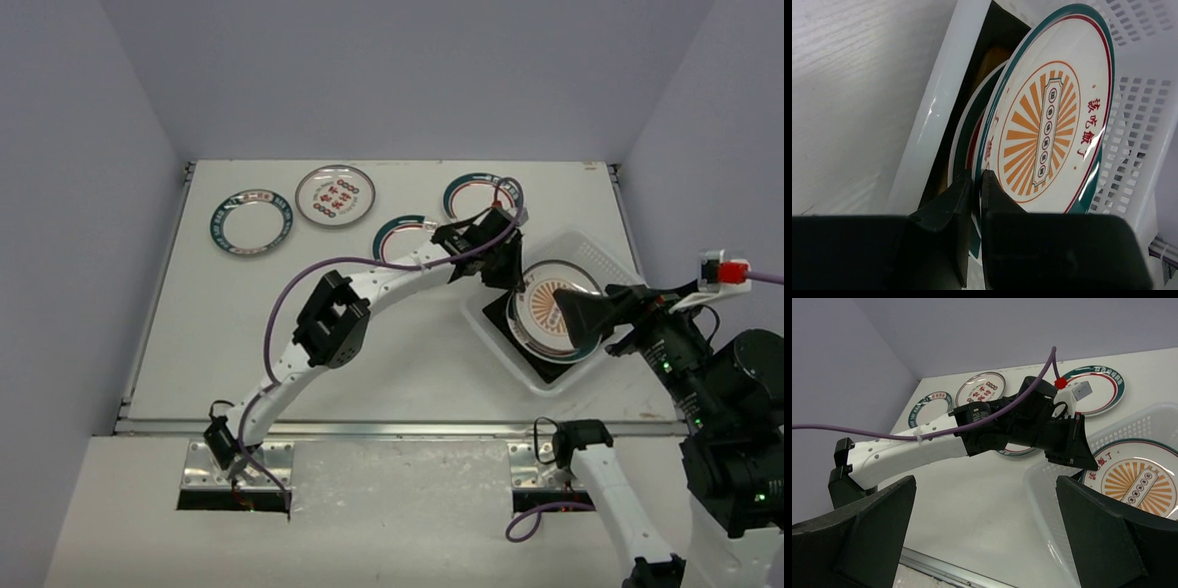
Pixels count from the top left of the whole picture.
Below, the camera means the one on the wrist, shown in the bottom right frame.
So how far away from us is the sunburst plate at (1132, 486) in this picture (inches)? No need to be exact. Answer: About 17 inches from the camera.
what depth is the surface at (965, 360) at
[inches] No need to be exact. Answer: Maybe 37 inches.
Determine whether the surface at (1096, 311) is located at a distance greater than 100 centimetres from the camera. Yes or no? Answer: no
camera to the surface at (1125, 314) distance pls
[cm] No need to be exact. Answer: 62 centimetres.
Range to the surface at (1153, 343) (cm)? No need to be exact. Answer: About 66 centimetres.
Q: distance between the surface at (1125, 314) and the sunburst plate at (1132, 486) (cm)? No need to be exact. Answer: approx 47 centimetres
